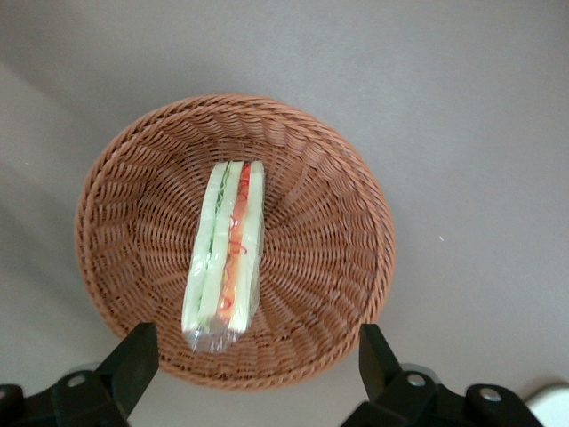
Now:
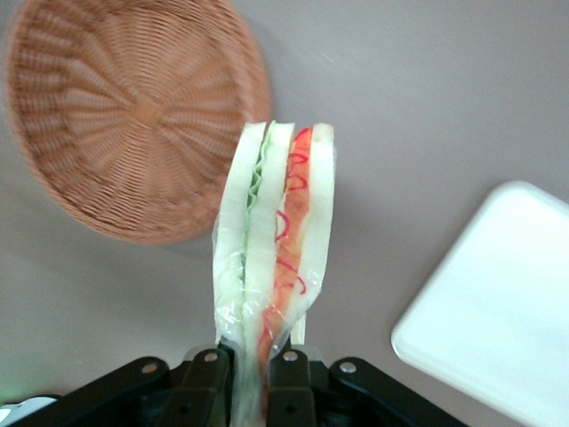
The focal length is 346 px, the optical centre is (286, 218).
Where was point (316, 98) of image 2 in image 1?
[418, 271]
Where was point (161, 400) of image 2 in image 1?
on the gripper
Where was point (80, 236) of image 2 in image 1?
[110, 340]
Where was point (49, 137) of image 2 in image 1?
[112, 249]
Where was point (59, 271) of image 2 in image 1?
[71, 369]
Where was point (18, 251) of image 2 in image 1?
[24, 339]
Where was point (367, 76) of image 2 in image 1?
[473, 263]
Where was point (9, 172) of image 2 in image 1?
[40, 258]
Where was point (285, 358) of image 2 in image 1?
on the gripper
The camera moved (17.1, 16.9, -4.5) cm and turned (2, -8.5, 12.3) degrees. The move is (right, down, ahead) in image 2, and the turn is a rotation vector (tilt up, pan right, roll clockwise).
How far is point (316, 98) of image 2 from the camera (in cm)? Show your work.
Same point in image 1: (418, 271)
Lens distortion: small
Without the rotation = (418, 271) rotated by (-2, 8.5, -12.3) degrees = (492, 250)
Parallax in x = 492 - 316 = 176 px
Pixels from centre = 492 - 286 = 206 px
Depth = (focal length · move right - pixels from centre · move ahead) / parallax = (346 · 17.1 - 206 · (-4.5)) / 176 = (5916.6 - (-927)) / 176 = 6843.6 / 176 = 38.9 cm
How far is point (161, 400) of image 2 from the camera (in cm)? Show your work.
Same point in image 1: it moves with the camera, so can't triangulate
Depth by eye ≈ 10.5 cm
